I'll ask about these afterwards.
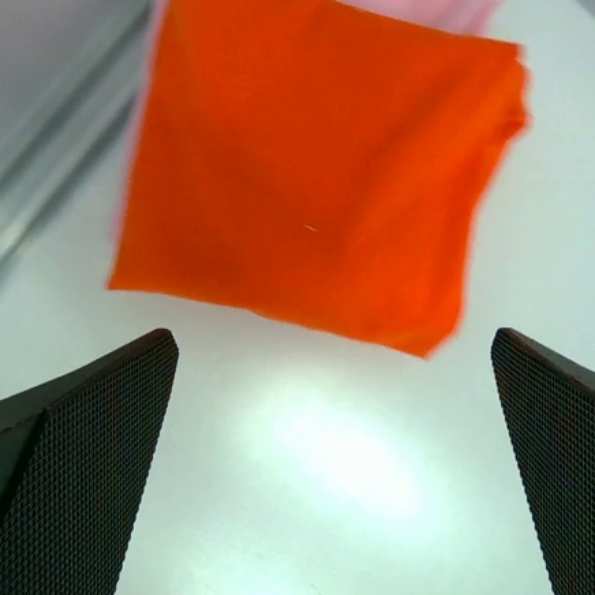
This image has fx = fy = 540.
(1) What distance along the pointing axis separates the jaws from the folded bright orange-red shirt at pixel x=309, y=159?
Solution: Looks like 130 mm.
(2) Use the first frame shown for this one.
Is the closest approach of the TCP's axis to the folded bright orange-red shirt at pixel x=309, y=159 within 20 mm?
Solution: No.
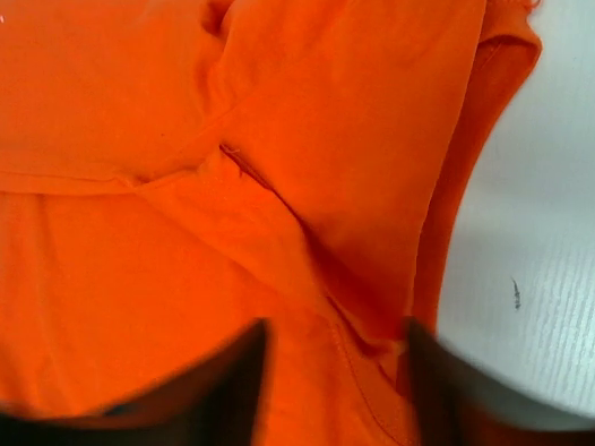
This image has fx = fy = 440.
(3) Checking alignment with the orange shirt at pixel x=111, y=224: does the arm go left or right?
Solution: Should be left.
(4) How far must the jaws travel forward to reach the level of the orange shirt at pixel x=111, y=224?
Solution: 109 mm forward.
